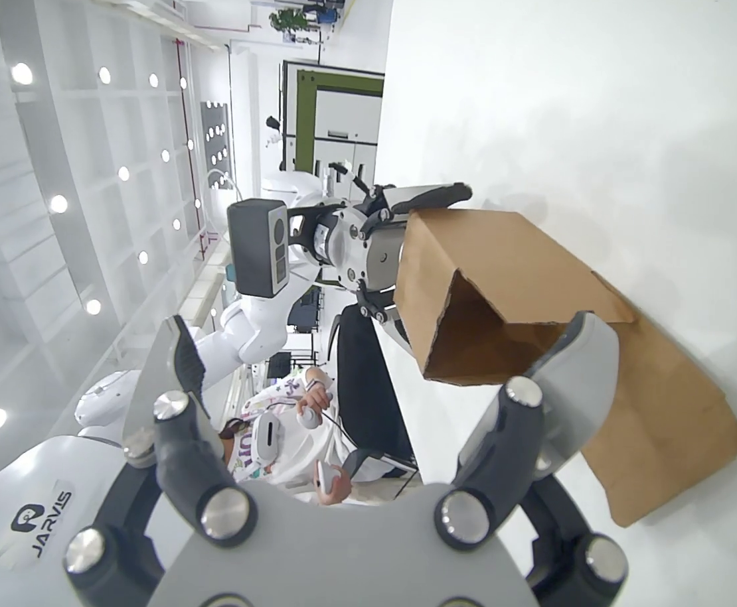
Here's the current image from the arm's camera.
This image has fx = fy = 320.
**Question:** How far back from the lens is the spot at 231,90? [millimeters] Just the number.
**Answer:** 6169

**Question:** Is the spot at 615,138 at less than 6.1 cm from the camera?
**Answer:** no

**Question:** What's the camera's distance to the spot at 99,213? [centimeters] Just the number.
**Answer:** 473.9

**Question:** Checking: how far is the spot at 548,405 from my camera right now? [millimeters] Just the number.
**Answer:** 77

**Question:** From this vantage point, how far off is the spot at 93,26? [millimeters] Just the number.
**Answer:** 4139

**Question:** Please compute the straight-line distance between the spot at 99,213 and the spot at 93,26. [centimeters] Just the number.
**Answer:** 288.0

